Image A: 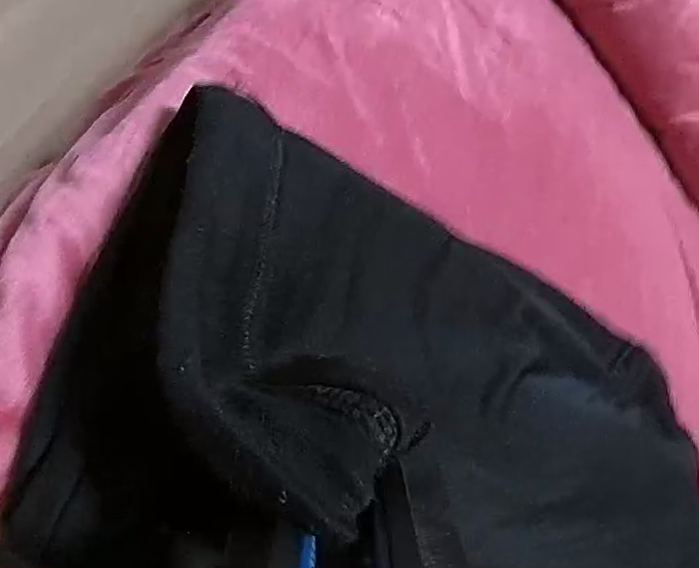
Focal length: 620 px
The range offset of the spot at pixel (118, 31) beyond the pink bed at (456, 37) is 0.377 m.
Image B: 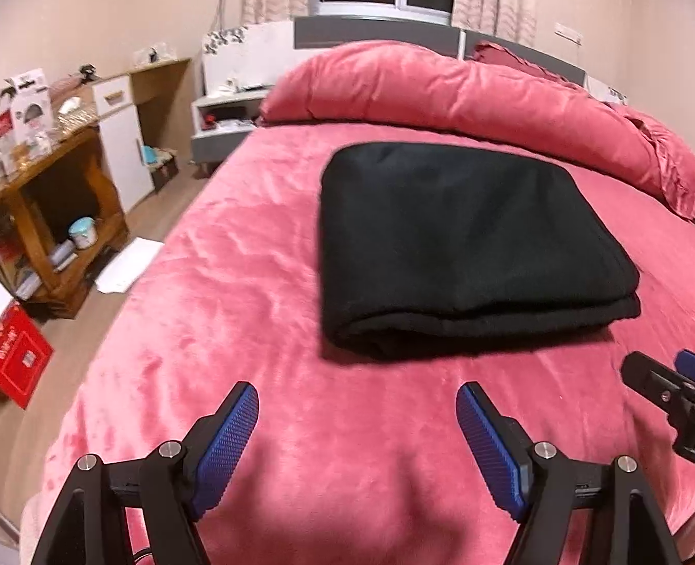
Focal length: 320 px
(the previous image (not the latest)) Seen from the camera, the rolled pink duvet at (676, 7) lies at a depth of 0.641 m.
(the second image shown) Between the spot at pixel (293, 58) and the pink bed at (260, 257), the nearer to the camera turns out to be the pink bed at (260, 257).
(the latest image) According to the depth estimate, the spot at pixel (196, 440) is 0.074 m from the camera.
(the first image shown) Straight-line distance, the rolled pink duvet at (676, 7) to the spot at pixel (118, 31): 0.784 m.
